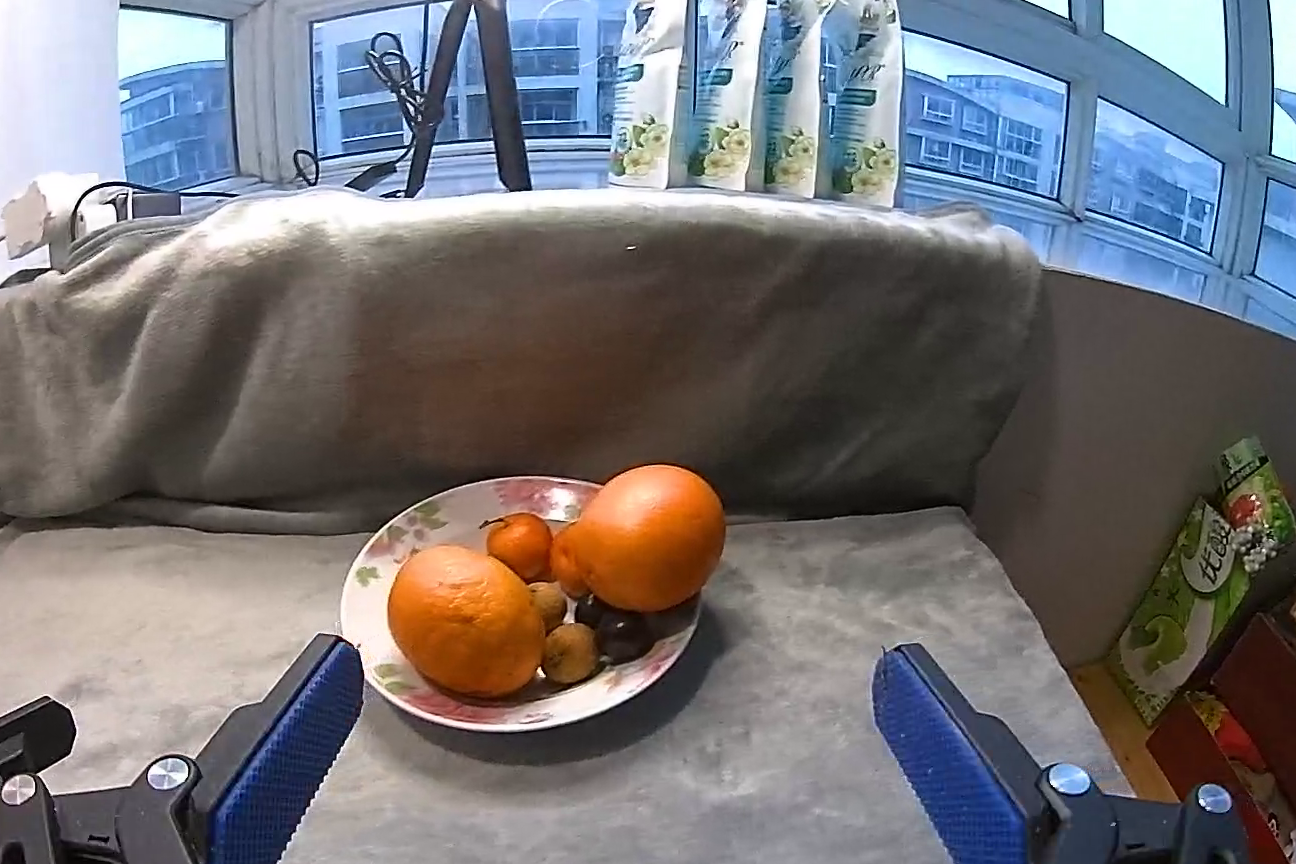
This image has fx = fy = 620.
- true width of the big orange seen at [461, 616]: 6.7 centimetres
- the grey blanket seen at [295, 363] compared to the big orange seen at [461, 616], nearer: the big orange
